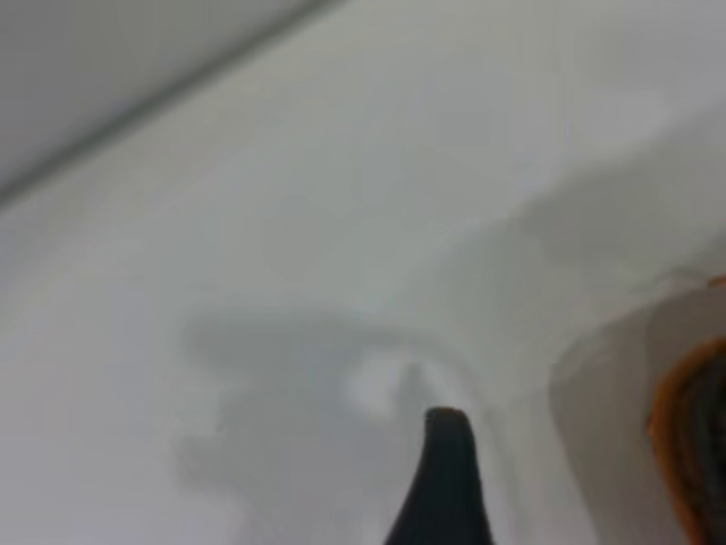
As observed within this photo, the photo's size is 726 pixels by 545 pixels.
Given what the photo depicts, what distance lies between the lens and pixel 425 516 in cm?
9.0

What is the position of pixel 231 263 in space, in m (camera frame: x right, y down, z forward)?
(-0.081, -0.010, 0.405)

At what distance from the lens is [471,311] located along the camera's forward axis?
411 mm

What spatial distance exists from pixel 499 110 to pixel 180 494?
295 mm

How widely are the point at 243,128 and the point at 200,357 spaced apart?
139mm

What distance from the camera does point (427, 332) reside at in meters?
0.41

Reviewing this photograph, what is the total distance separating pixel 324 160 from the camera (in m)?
0.42

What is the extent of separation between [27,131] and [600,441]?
1.223ft

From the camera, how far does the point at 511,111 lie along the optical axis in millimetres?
434

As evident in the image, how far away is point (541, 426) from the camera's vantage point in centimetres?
40.3

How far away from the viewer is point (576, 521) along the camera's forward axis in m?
0.39

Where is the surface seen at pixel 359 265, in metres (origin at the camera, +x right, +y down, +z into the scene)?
(-0.007, -0.009, 0.412)

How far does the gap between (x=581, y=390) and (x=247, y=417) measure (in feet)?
0.64

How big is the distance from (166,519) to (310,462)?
0.08m

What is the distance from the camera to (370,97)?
16.89 inches

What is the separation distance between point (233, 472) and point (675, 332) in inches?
10.64

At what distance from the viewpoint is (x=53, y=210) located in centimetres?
40.5

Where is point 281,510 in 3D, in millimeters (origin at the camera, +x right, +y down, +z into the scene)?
(-49, 128, 390)
